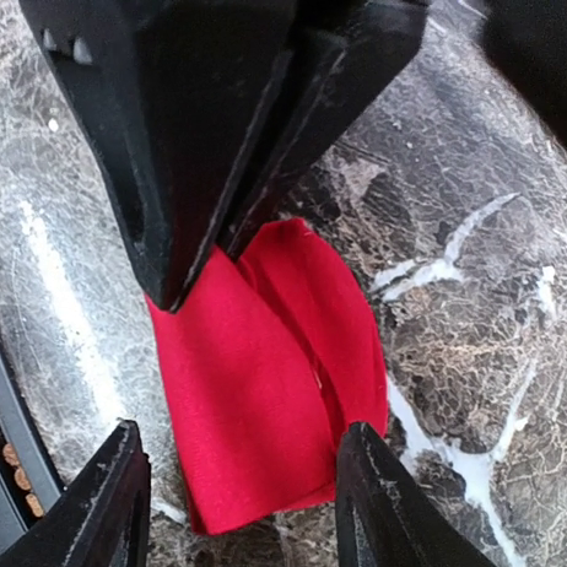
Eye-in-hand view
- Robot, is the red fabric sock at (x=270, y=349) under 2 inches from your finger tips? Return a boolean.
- true
